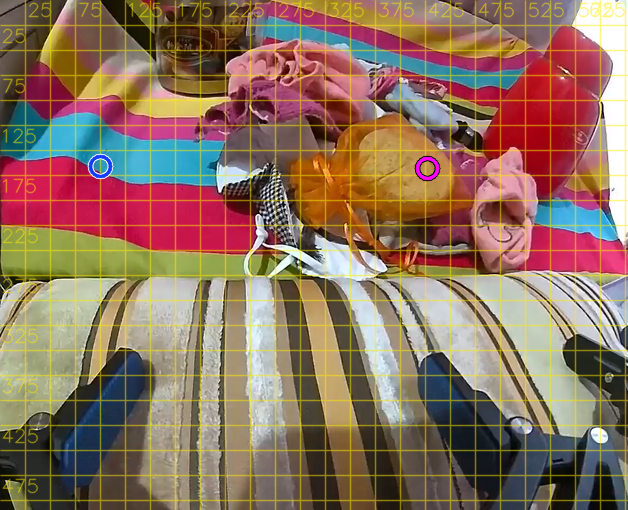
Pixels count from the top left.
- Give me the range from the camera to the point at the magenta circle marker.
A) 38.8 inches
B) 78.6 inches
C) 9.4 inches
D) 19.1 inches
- C
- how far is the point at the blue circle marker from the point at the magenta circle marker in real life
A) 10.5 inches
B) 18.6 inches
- A
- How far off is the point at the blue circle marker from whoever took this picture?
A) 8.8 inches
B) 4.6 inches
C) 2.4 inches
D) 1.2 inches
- A
